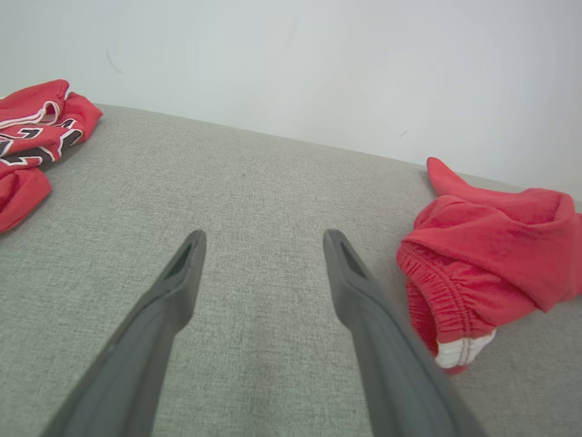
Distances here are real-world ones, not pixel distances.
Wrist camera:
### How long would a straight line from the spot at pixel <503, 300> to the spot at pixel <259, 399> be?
It's about 0.129 metres.

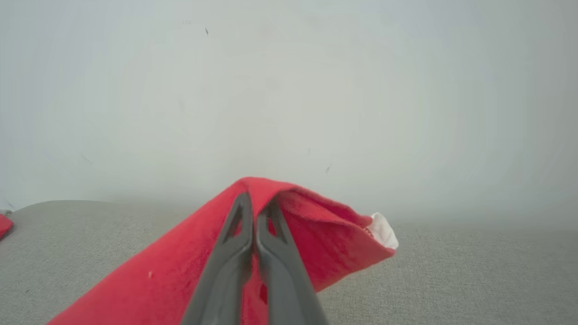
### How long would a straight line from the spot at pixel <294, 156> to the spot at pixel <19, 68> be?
It's about 0.598 metres.

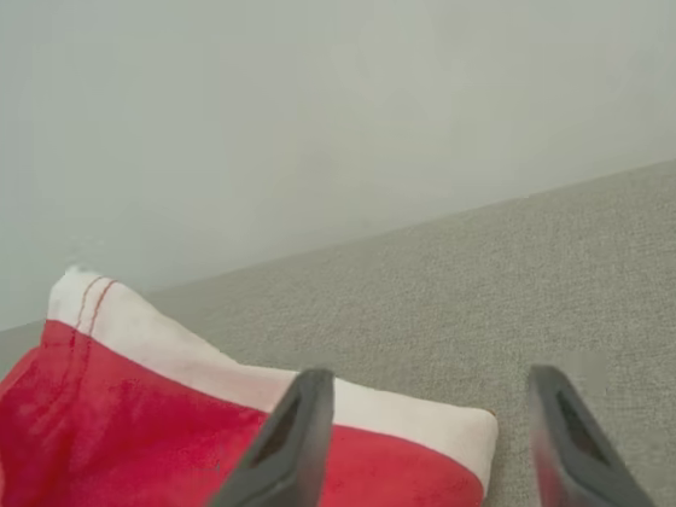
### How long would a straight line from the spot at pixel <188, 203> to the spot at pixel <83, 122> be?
It's about 0.103 metres.

